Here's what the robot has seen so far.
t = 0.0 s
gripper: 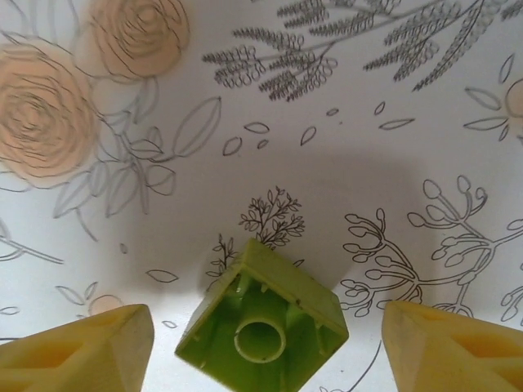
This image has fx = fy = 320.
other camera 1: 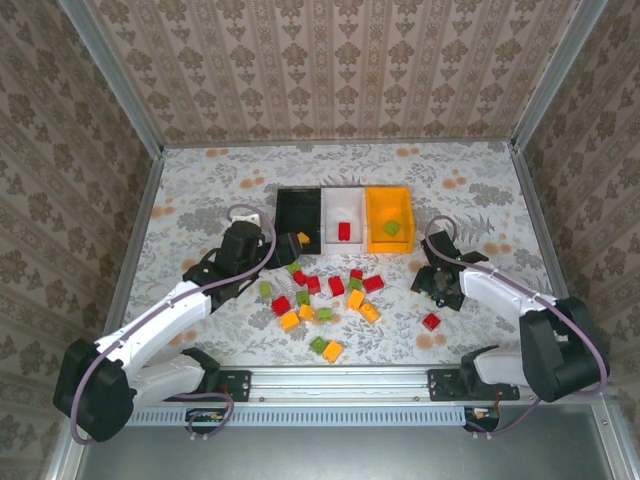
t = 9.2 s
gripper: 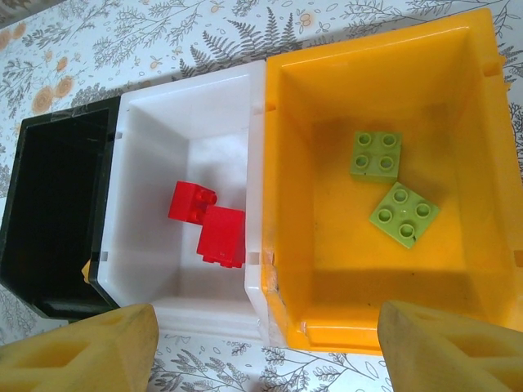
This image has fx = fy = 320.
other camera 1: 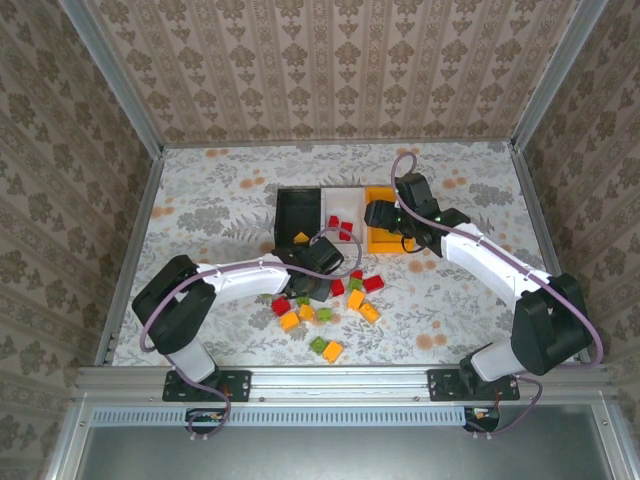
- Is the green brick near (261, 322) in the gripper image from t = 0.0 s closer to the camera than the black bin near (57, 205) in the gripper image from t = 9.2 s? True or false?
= true
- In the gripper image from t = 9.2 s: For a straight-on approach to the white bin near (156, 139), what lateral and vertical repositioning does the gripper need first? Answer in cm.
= 8.9 to the left, then 0.3 up
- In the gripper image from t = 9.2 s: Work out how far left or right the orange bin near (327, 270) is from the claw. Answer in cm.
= 4.6 to the right
